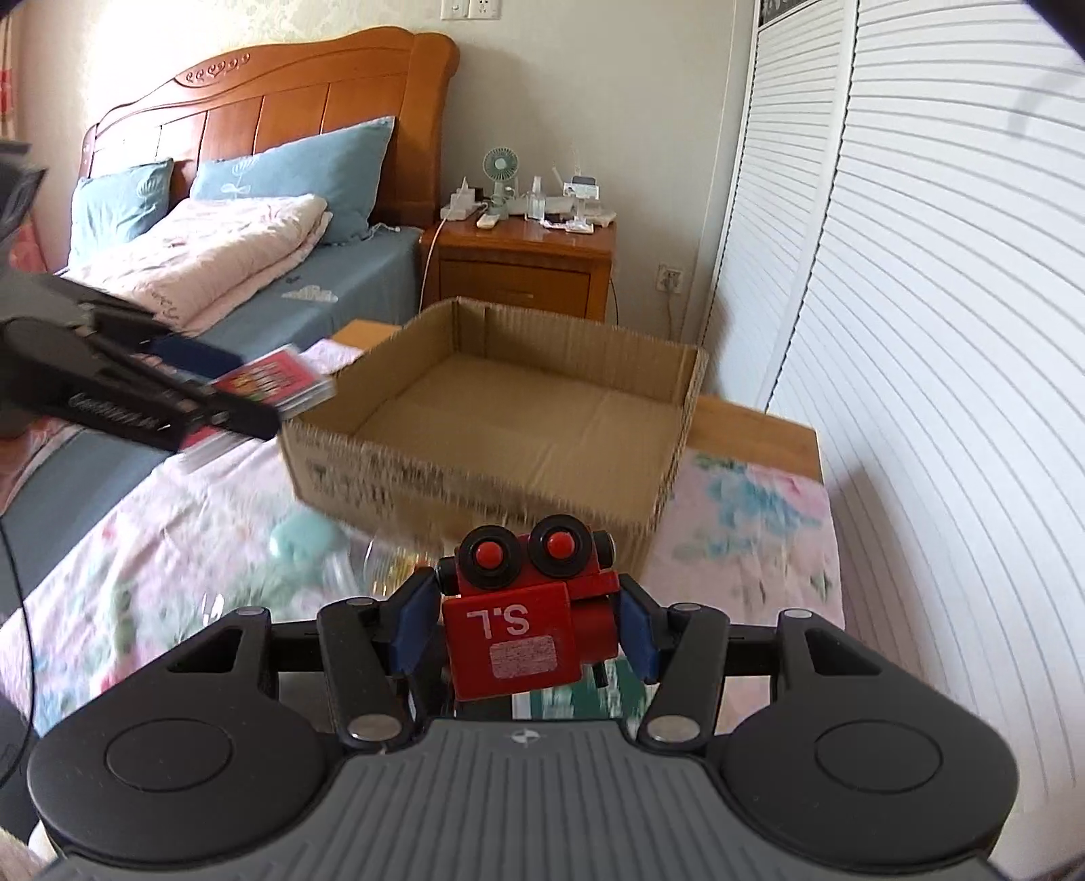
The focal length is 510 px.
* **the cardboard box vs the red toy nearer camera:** The red toy
